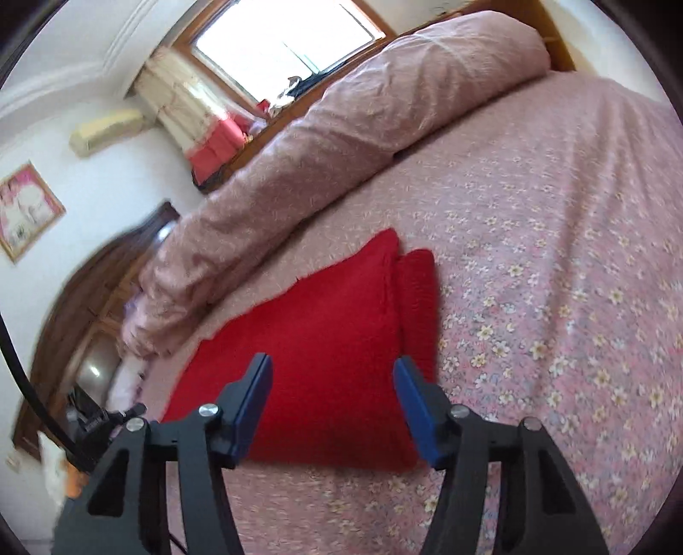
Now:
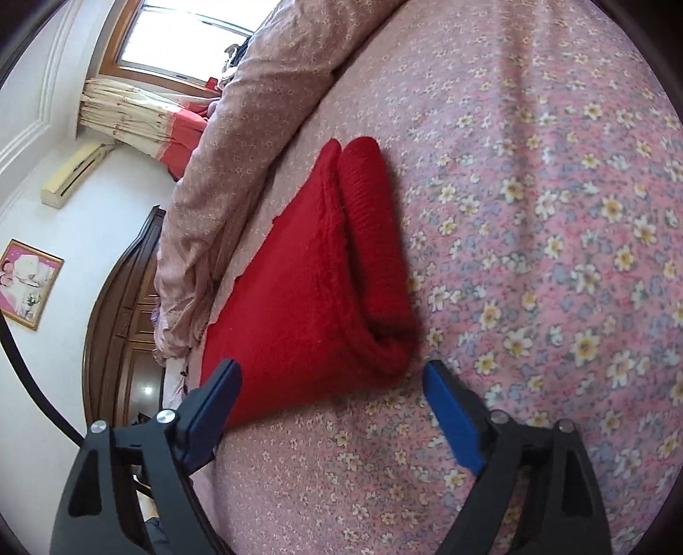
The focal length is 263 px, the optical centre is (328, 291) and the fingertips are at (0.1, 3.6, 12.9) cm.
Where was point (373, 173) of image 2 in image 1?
[430, 292]
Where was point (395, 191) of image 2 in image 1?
[437, 309]
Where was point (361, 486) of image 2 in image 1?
[349, 547]
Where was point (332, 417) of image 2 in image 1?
[331, 486]
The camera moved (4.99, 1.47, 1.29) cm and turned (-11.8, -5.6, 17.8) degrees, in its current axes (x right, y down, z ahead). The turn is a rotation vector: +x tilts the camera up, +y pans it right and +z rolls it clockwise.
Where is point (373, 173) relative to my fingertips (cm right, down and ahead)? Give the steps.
Match in image 1: (430, 292)
Lens distortion: small
With the camera's turn undone = (430, 292) rotated by (11.8, 5.6, -17.8) degrees = (451, 198)
Parallax in x = 451 - 373 = 78 px
Pixels from centre = 451 - 328 = 123 px
Depth = (focal length * move right - pixels from centre * move ahead) / parallax = (263 * 4.99 - 123 * 1.29) / 78 = (1312.37 - 158.67) / 78 = 1153.7 / 78 = 14.8 cm
Right of the camera: about 2.7 cm
Down from the camera: about -7.2 cm
Offset = (right, down, depth) - fingertips = (2.7, -7.2, 14.8) - (0.1, 3.6, 12.9) = (2.6, -10.8, 1.9) cm
Would the fingertips close on that exact spot? no
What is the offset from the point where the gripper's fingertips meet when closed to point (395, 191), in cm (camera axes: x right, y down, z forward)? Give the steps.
Match in image 1: (437, 309)
Lens distortion: small
With the camera's turn undone = (437, 309) rotated by (11.8, 5.6, -17.8) degrees = (463, 214)
Parallax in x = 463 - 395 = 68 px
Pixels from centre = 463 - 328 = 135 px
Depth = (focal length * move right - pixels from centre * move ahead) / parallax = (263 * 4.99 - 135 * 1.29) / 68 = (1312.37 - 174.15) / 68 = 1138.22 / 68 = 16.7 cm
Right of the camera: about 4.6 cm
Down from the camera: about -6.9 cm
Offset = (right, down, depth) - fingertips = (4.6, -6.9, 16.7) - (0.1, 3.6, 12.9) = (4.5, -10.5, 3.8) cm
Would the fingertips close on that exact spot? no
